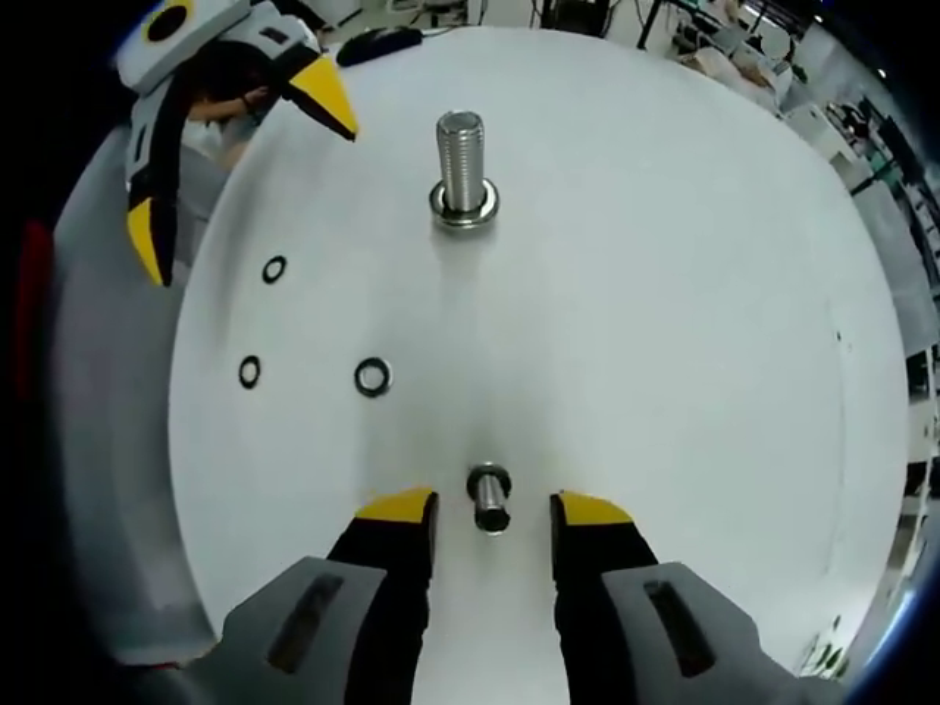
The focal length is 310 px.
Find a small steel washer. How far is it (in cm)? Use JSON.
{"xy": [373, 363], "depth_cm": 14.2}
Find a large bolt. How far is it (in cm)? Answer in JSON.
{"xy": [464, 197], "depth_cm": 13.2}
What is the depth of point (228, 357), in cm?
14.3
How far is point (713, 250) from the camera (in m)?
0.157
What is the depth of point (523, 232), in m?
0.157
